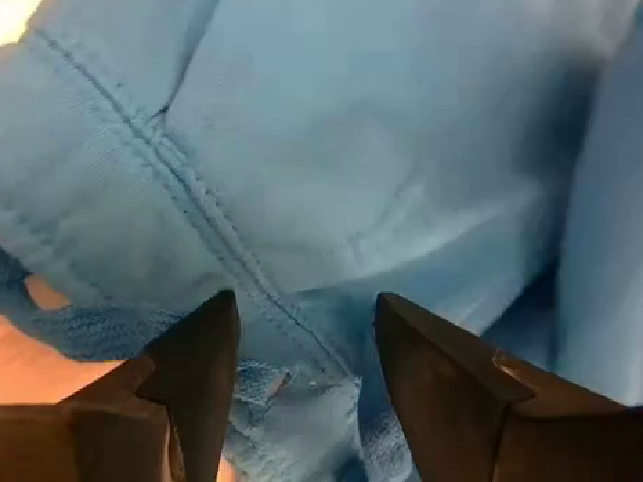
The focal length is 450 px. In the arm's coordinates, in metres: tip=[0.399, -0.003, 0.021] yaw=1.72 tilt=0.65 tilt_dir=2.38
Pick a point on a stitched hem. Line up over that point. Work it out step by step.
Stitched hem: pixel (231, 282)
Going straight down, the gripper lands at: (298, 315)
Error right in the picture ≈ -0.018 m
Error up in the picture ≈ 0.009 m
Picture right, in the arm's axes = (cos(yaw), sin(yaw)) = (cos(1.72), sin(1.72)) = (-0.149, 0.989)
Picture up, in the arm's axes = (-sin(yaw), cos(yaw)) = (-0.989, -0.149)
Move = error right × picture right + error up × picture up = -0.018 × (-0.149, 0.989) + 0.009 × (-0.989, -0.149) = (-0.006, -0.019) m
Target = tip + move = (0.399, -0.003) + (-0.006, -0.019) = (0.393, -0.022) m
Distance to move = √((-0.006)² + (-0.019)²) = 0.01992 m
Lined up before the move (within 0.02 m)? 0.01992 < 0.02, so yes
